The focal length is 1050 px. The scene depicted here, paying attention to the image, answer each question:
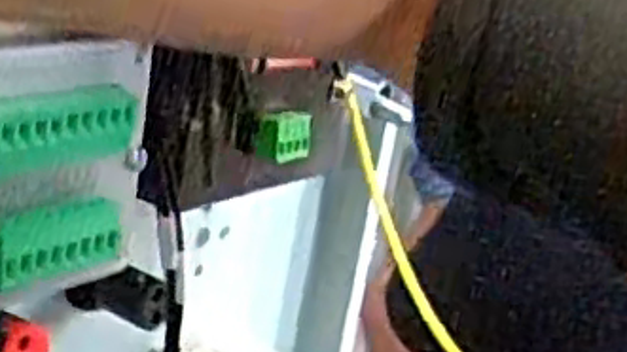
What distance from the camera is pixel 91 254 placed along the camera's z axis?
0.272 metres

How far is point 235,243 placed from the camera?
1.614 feet

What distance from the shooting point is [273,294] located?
494mm

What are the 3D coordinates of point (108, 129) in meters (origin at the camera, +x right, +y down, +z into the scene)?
(-0.052, -0.012, 0.263)

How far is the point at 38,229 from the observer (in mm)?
256

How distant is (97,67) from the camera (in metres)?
0.268

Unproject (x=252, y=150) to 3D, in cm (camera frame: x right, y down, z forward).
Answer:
(-2.2, -0.9, 37.9)

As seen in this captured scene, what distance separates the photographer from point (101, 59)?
0.269m

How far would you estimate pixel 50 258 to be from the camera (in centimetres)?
25.8

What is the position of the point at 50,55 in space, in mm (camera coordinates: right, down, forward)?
(-65, -30, 255)

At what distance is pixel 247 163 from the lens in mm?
379

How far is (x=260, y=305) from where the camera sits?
0.494 meters
